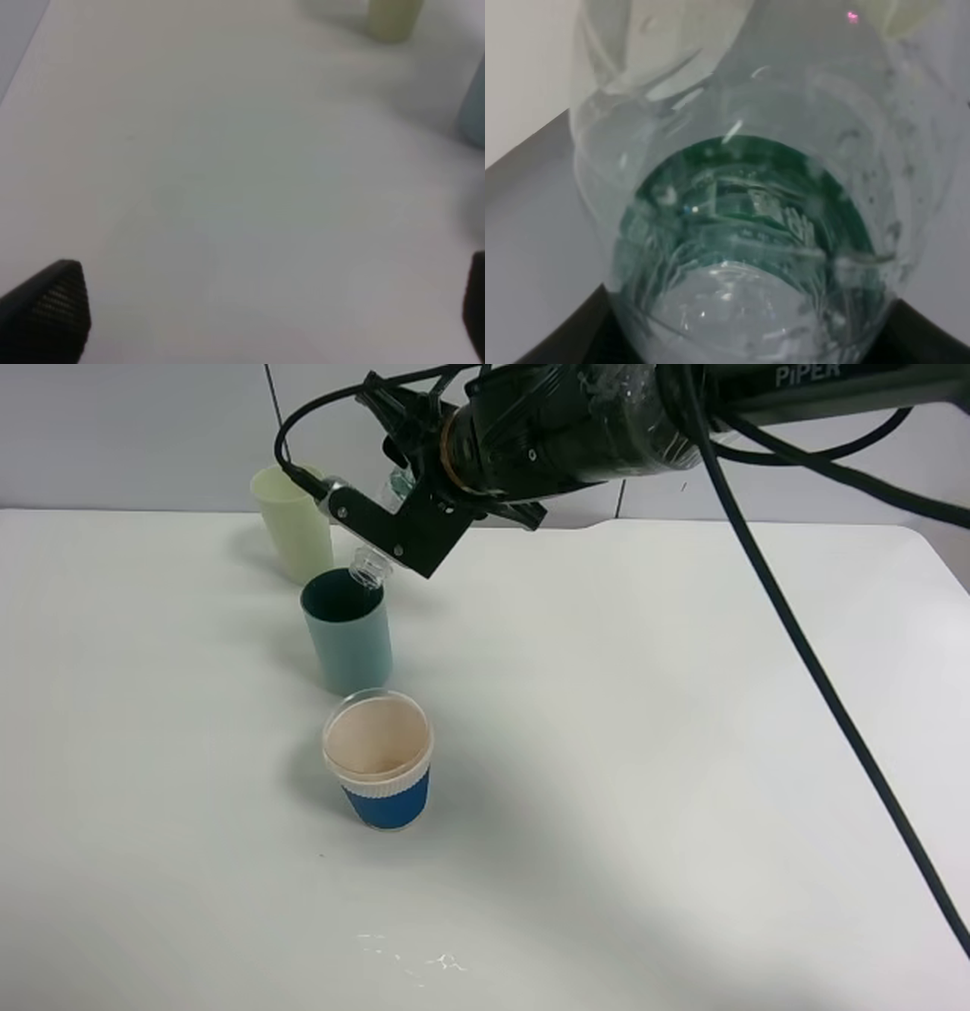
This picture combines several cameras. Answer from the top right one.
Question: I want the one farther from the camera, the spot at pixel (x=510, y=288) or the spot at pixel (x=503, y=113).
Answer: the spot at pixel (x=510, y=288)

Question: Next, the distance between the spot at pixel (x=941, y=337) and the spot at pixel (x=510, y=288). (in mm)
Answer: 341 mm

Question: Given 100 mm, is the spot at pixel (x=491, y=184) nearer the camera than that? Reply YES or NO.
Answer: NO

Question: From the camera's point of view, which is nearer: the spot at pixel (x=491, y=90) or the spot at pixel (x=500, y=211)?
Answer: the spot at pixel (x=491, y=90)

Question: Give me the difference in range between the spot at pixel (x=539, y=285) and the spot at pixel (x=941, y=337), the first being farther. (in mm)
Answer: 265 mm

